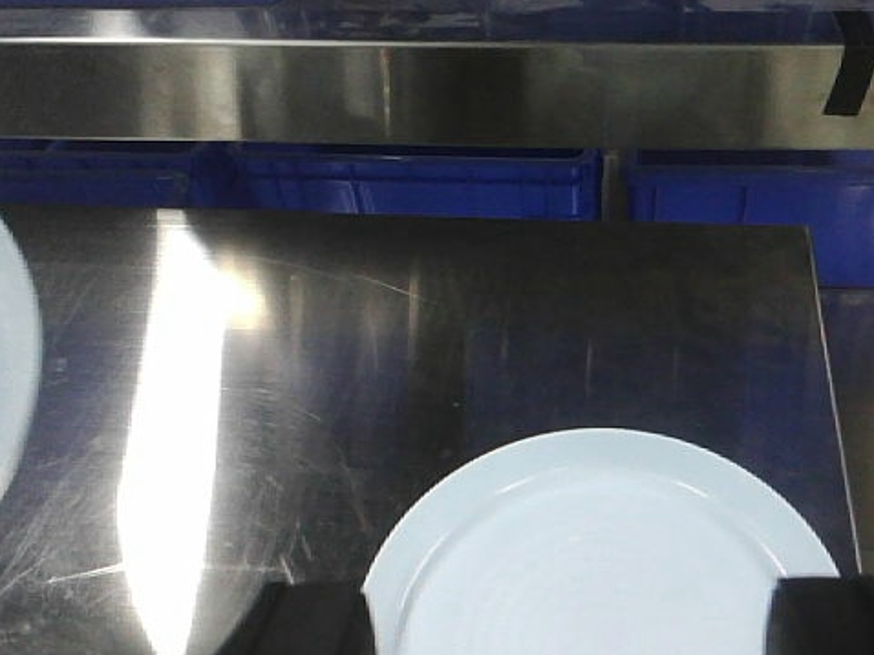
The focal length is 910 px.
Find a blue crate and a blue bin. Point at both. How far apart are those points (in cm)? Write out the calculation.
Blue crate: at (474, 183), depth ≈ 96.5 cm
Blue bin: at (141, 165), depth ≈ 90.0 cm
Offset in the image plane ≈ 32.1 cm
Depth offset = 96.5 − 90.0 = 6.5 cm
Distance = √(offset in the image plane² + depth offset²) = √(32.1² + 6.5²) = 32.8 cm
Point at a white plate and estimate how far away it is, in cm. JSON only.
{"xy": [567, 599], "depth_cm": 35.6}
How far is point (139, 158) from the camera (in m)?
0.896
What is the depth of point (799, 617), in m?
0.100
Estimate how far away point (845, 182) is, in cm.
99.2
